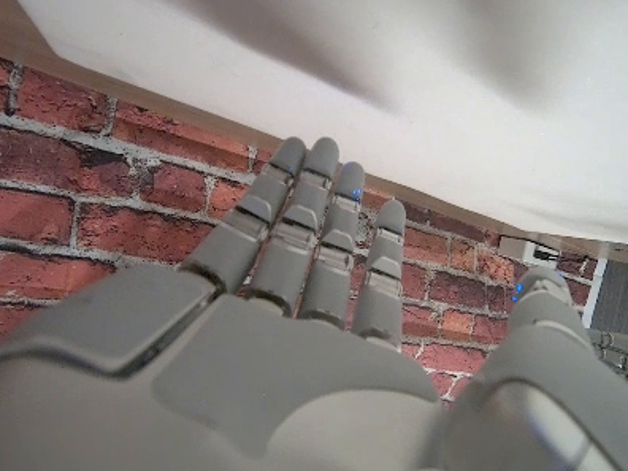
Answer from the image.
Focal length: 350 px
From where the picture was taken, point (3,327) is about 51.8 cm away.
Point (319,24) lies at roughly 14.8 cm from the camera.
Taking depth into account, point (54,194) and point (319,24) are 50.5 cm apart.
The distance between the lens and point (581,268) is 93.4 cm.
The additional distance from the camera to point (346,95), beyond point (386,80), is 3.8 cm.
